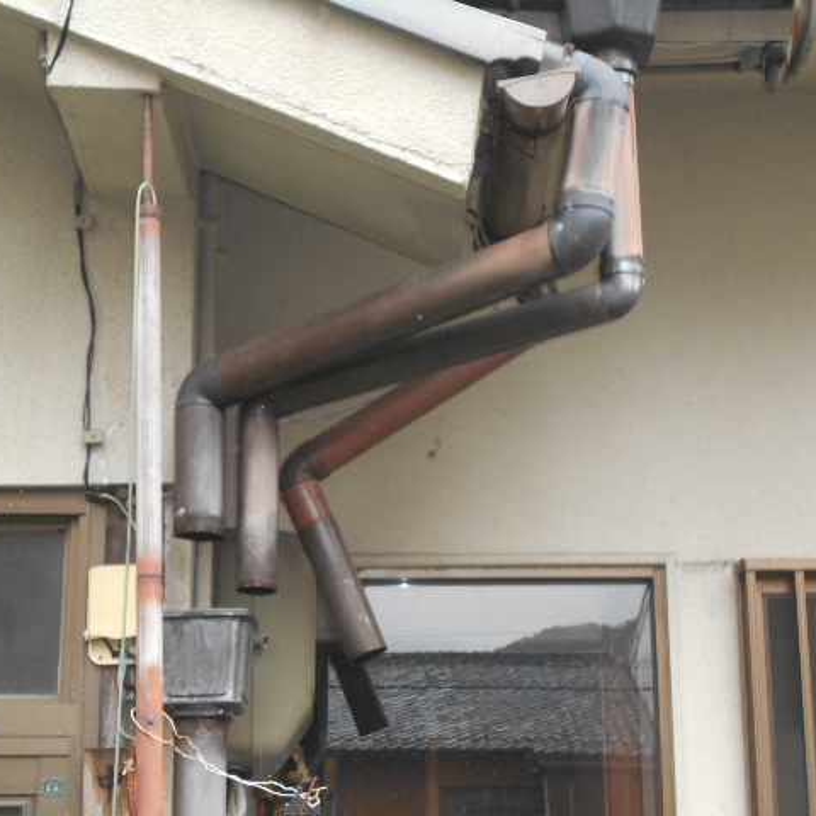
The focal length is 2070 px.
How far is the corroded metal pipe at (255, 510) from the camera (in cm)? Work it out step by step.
Endpoints: (259, 402), (256, 594)
True span ≈ 29.5 cm
Apparent span = √((259 − 256)² + (594 − 402)²) = 192 px
Distance = focal length × true span / apparent span = 2070 × 29.5 / 192 = 318.0 cm
